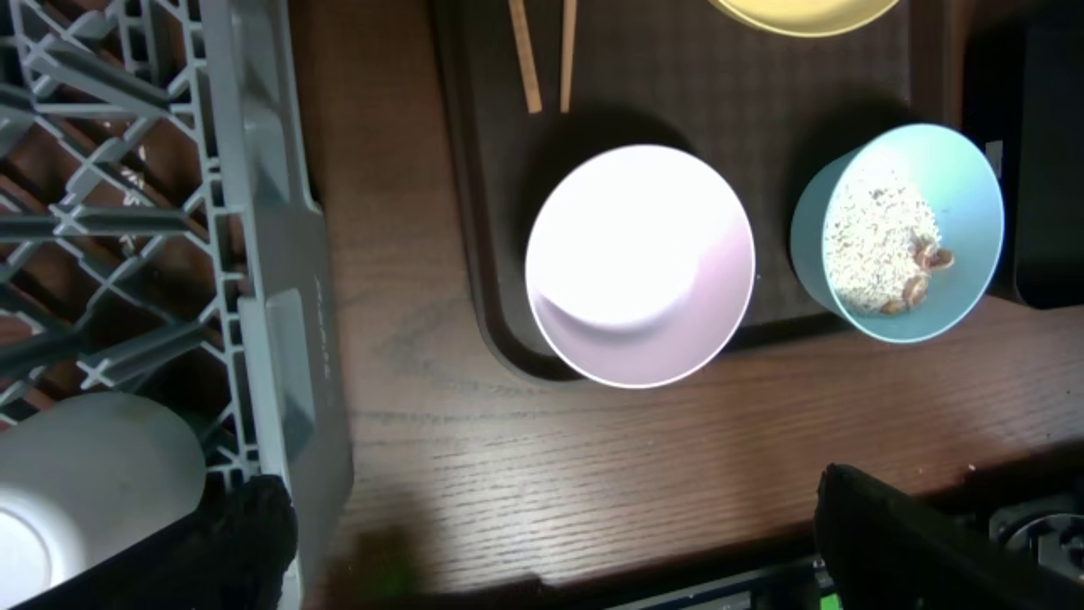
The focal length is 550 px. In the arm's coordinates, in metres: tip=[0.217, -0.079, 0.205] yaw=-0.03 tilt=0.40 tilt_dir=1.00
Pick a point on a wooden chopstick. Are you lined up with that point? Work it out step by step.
Wooden chopstick: at (566, 51)
Spot straight below the gripper: (458, 322)
Offset right in the picture ≈ 0.057 m
Offset up in the picture ≈ 0.147 m
Picture right, in the arm's axes = (cos(yaw), sin(yaw)) = (cos(-0.03), sin(-0.03)) = (1.000, -0.030)
Picture up, in the arm's axes = (-sin(yaw), cos(yaw)) = (0.030, 1.000)
Move = offset right × picture right + offset up × picture up = 0.057 × (1.000, -0.030) + 0.147 × (0.030, 1.000) = (0.061, 0.145) m
New position = tip + move = (0.217, -0.079) + (0.061, 0.145) = (0.278, 0.066) m
Length of the move = √(0.061² + 0.145²) = 0.157 m
Lined up (within 0.02 m)? 0.157 ≥ 0.02, so no
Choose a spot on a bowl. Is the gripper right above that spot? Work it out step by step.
Bowl: at (641, 261)
Spot straight below the gripper: (458, 322)
Offset right in the picture ≈ 0.102 m
Offset up in the picture ≈ 0.034 m
Picture right, in the arm's axes = (cos(yaw), sin(yaw)) = (cos(-0.03), sin(-0.03)) = (1.000, -0.030)
Picture up, in the arm's axes = (-sin(yaw), cos(yaw)) = (0.030, 1.000)
Move = offset right × picture right + offset up × picture up = 0.102 × (1.000, -0.030) + 0.034 × (0.030, 1.000) = (0.103, 0.031) m
New position = tip + move = (0.217, -0.079) + (0.103, 0.031) = (0.320, -0.048) m
Length of the move = √(0.103² + 0.031²) = 0.108 m
Lined up (within 0.02 m)? 0.108 ≥ 0.02, so no
